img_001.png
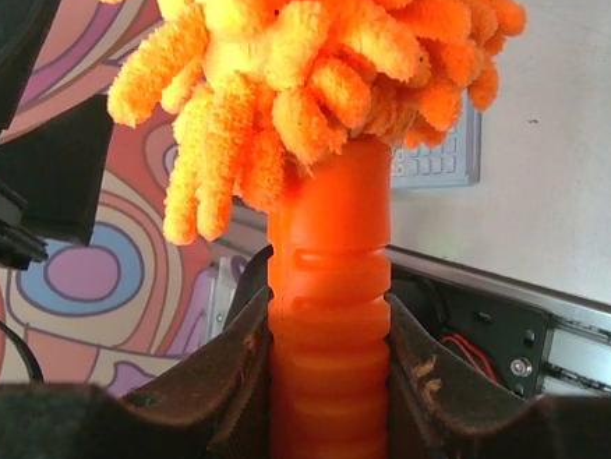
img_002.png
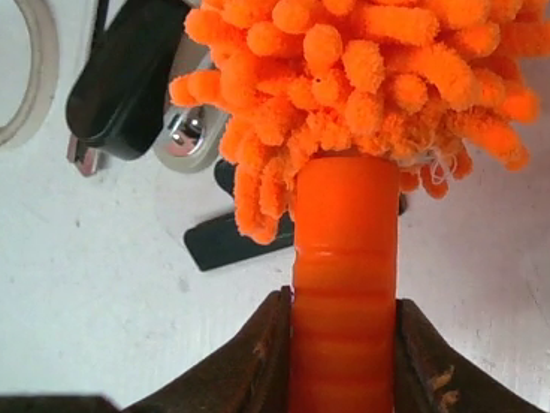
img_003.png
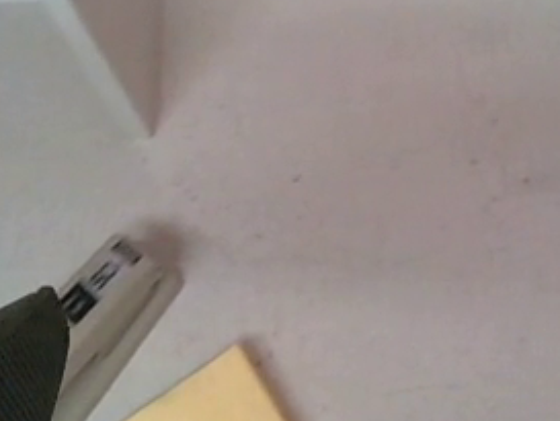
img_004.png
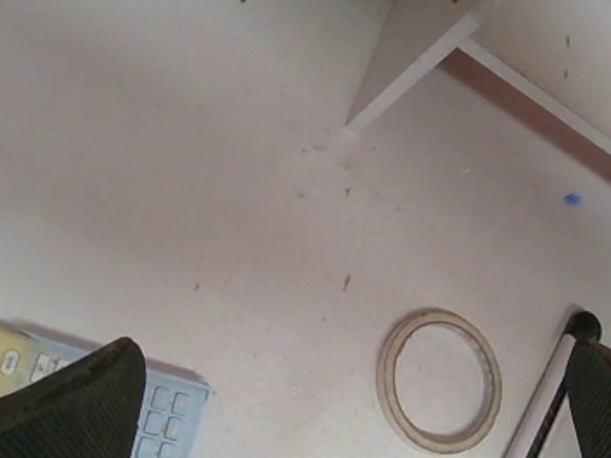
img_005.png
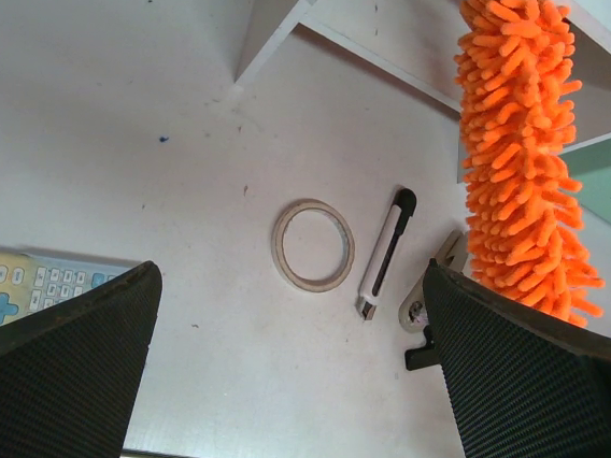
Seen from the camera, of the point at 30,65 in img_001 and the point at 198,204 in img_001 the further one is the point at 30,65 in img_001.
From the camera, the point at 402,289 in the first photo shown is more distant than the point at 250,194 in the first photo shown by 28 centimeters.
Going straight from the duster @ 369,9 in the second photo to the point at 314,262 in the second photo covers 6 centimeters.
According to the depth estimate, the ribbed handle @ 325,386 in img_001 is 10 centimeters from the camera.
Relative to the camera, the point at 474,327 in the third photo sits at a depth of 34 centimeters.
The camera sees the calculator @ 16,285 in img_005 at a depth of 29 centimeters.
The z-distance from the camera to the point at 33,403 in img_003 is 14 centimeters.
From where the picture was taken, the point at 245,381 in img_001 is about 9 centimeters away.
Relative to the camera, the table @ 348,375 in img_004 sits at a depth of 41 centimeters.
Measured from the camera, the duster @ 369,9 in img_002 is 13 centimeters away.
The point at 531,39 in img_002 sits 13 centimeters from the camera.
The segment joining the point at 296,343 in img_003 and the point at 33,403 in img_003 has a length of 22 centimeters.
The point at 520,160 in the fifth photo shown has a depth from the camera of 30 centimeters.
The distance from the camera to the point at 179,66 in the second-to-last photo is 44 centimeters.
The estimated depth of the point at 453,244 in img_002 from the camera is 21 centimeters.
